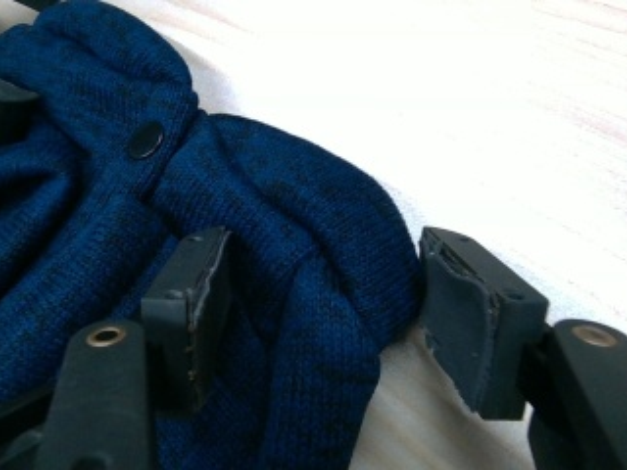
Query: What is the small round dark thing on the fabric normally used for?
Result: Fastening clothing
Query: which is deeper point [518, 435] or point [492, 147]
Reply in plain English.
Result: Of point [518, 435] and point [492, 147], the one with the larger depth is point [492, 147].
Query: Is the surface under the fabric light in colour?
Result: Yes, it is light
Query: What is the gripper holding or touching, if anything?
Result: The gripper's fingers are on either side of a fold of blue knit fabric and appear to be touching it.
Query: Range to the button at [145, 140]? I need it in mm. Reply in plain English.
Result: The button at [145, 140] has a depth from the camera of 98 mm.
